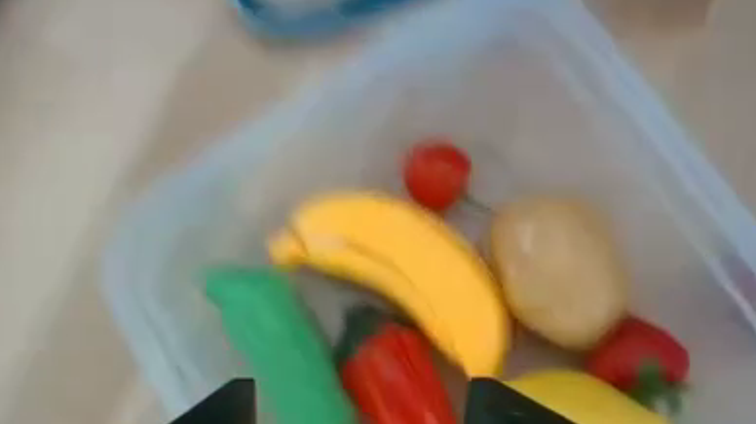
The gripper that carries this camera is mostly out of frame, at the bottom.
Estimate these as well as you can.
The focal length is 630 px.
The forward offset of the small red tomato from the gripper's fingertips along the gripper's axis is 0.138 m.
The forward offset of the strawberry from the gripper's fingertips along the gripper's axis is 0.090 m.
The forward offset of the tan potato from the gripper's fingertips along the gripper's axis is 0.102 m.
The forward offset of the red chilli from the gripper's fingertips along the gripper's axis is 0.093 m.
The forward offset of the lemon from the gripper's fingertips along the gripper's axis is 0.077 m.
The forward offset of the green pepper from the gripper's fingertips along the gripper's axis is 0.104 m.
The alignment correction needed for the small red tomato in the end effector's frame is 0.039 m to the right and 0.021 m up.
